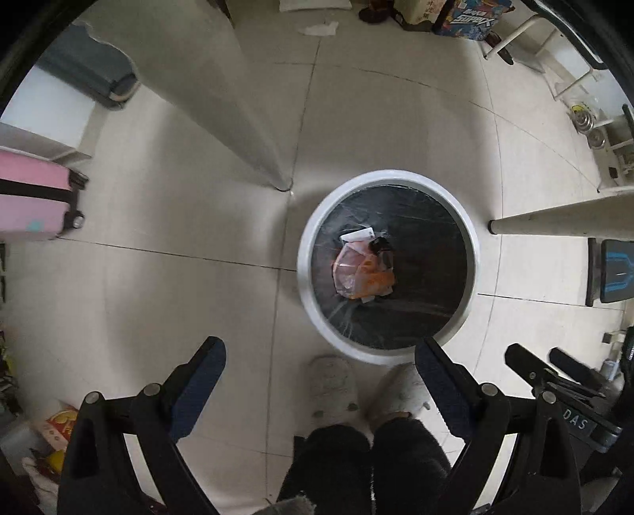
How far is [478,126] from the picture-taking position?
1.284ft

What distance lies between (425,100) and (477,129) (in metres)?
0.14

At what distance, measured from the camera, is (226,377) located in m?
0.44

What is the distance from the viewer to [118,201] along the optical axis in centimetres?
42.0

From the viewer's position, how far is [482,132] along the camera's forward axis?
39.2 centimetres

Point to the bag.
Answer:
[363, 273]

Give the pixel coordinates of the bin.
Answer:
(304, 273)

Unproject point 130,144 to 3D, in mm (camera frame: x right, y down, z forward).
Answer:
(-473, -315, 410)

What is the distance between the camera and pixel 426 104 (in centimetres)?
39.1

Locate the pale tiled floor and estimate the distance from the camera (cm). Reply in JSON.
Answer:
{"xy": [159, 277], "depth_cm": 43.3}

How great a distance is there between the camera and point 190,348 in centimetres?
43.9

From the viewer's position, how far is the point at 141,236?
1.400 feet

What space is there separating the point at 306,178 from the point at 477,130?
0.40 metres

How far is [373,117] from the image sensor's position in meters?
0.40

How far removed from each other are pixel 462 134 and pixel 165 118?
2.201ft

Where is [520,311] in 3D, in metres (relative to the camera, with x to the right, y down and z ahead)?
(0.452, 0.093, 0.408)

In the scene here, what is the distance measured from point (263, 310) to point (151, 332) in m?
0.28

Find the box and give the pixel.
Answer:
(357, 235)

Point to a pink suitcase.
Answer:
(32,202)
